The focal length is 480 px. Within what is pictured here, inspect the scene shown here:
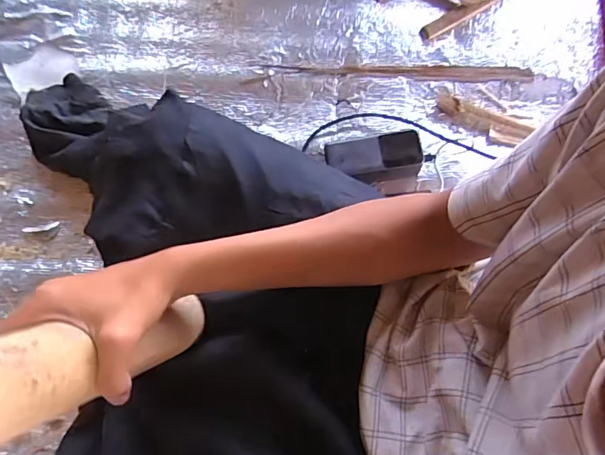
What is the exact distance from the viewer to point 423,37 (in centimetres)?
73.2

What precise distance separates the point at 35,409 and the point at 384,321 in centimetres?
30.9

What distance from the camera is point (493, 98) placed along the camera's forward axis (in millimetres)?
710

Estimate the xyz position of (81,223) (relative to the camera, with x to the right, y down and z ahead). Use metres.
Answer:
(-0.308, -0.005, 0.672)

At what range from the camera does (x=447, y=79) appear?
713 mm

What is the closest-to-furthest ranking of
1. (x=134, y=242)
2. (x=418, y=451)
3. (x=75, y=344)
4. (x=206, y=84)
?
1. (x=75, y=344)
2. (x=418, y=451)
3. (x=134, y=242)
4. (x=206, y=84)

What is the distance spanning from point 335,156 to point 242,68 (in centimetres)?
21.0

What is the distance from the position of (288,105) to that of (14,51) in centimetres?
42.2

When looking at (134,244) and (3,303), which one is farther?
(3,303)

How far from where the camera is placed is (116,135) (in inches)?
21.31

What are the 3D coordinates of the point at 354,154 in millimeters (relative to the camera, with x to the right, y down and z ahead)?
(69, -97, 639)

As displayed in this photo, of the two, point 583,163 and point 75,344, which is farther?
point 75,344

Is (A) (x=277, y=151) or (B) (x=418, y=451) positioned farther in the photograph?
(A) (x=277, y=151)

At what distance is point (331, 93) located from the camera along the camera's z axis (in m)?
0.72

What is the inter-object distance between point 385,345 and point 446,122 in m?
0.38

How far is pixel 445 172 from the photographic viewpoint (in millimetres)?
677

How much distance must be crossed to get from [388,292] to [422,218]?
0.285 feet

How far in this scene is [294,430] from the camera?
1.482 feet

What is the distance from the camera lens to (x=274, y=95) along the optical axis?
0.72m

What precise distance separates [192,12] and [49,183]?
0.34 m

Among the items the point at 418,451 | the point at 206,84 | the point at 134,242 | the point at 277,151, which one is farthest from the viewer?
the point at 206,84

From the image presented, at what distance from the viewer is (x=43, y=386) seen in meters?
0.32

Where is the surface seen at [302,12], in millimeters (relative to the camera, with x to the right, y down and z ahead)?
(1, -332, 742)
